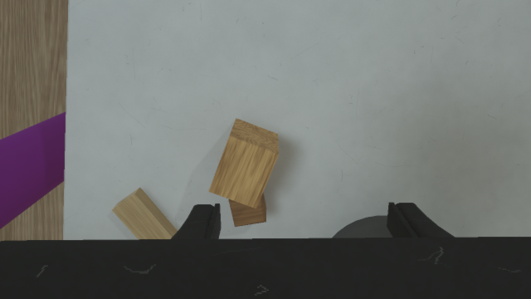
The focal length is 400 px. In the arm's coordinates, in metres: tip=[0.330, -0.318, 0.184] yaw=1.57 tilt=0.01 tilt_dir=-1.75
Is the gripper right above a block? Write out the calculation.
Block: at (246, 164)
Where the gripper would land: (283, 92)
Gap right in the picture ≈ -0.028 m
Gap up in the picture ≈ -0.042 m
Picture right, in the arm's axes = (cos(yaw), sin(yaw)) = (cos(1.57), sin(1.57)) = (0.001, 1.000)
Picture up, in the arm's axes = (-sin(yaw), cos(yaw)) = (-1.000, 0.001)
Move = gap right * picture right + gap up * picture up = -0.028 * (0.001, 1.000) + (-0.042) * (-1.000, 0.001) = (0.042, -0.028) m
Target = tip + move = (0.330, -0.318) + (0.042, -0.028) = (0.372, -0.346) m
Distance to move = sqrt(0.042^2 + (-0.028)^2) = 0.050 m
Lined up (within 0.02 m)? 0.050 >= 0.02, so no
